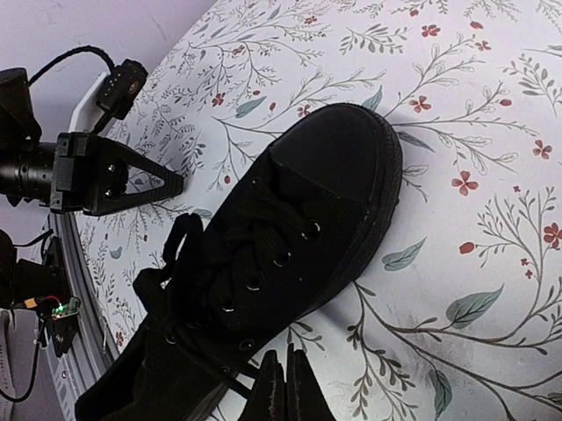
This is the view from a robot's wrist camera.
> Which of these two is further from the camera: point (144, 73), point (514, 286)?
Point (144, 73)
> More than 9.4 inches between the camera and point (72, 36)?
Yep
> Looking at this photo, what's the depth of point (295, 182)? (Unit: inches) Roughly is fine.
6 inches
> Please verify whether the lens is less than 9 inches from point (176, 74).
Nope
